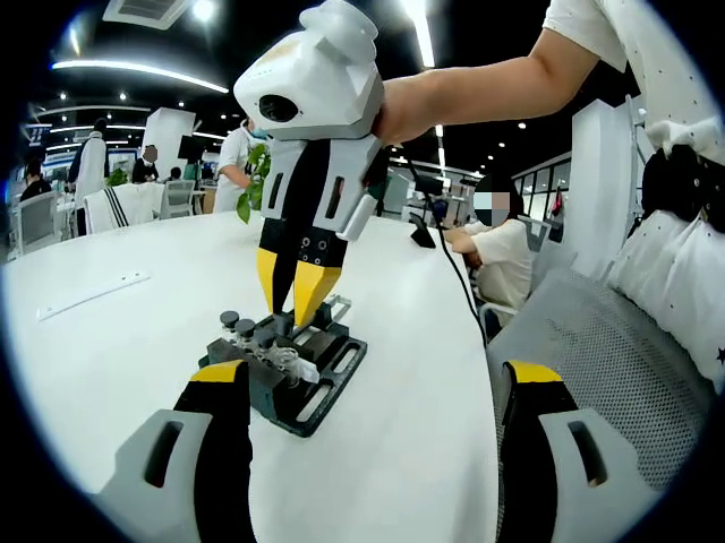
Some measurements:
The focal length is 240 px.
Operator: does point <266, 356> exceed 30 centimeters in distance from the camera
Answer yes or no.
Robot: no
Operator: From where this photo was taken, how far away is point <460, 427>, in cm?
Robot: 17.4 centimeters
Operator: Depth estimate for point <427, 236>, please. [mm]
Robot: 1026 millimeters
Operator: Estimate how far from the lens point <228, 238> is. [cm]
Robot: 66.9 centimeters
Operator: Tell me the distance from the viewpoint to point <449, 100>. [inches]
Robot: 6.3 inches
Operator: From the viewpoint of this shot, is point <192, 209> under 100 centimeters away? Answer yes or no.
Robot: no
